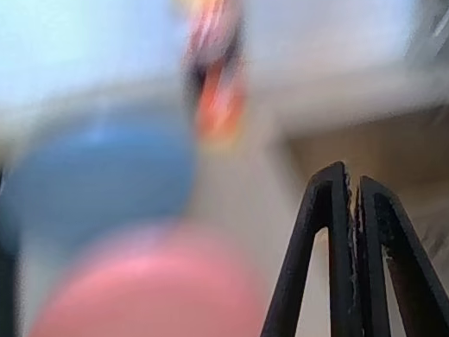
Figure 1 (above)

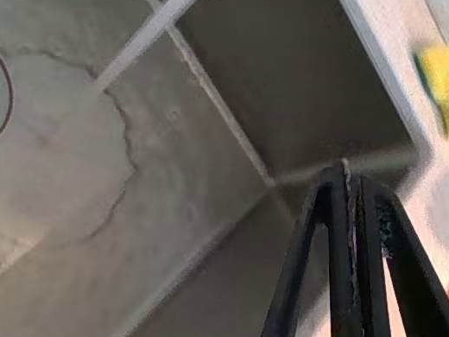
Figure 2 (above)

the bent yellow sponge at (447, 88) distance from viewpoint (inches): 20.9
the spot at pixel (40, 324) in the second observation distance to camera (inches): 19.5
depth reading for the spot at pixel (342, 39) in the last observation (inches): 20.6
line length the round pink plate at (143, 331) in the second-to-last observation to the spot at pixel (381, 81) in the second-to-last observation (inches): 17.2
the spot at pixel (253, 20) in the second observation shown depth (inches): 22.4
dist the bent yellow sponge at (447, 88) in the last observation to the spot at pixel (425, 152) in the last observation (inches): 2.6
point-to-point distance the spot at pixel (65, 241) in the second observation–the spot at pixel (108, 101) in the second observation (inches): 5.8
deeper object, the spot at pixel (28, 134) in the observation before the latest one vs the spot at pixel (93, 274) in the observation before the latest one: spot at pixel (28, 134) in the observation before the latest one
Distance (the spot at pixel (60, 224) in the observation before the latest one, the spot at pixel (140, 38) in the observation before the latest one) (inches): 9.5
